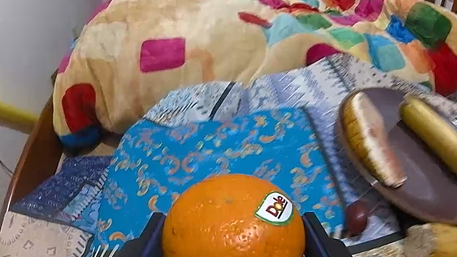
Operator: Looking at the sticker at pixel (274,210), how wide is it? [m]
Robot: 0.014 metres
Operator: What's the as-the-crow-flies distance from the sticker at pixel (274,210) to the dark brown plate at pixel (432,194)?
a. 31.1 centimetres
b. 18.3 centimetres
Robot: b. 18.3 centimetres
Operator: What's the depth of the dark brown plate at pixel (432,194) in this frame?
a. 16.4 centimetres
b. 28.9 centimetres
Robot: a. 16.4 centimetres
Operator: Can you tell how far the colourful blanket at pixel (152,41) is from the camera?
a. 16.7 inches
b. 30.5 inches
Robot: a. 16.7 inches
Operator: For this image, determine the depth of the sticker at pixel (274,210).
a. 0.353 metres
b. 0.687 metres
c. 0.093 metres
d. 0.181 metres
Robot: c. 0.093 metres
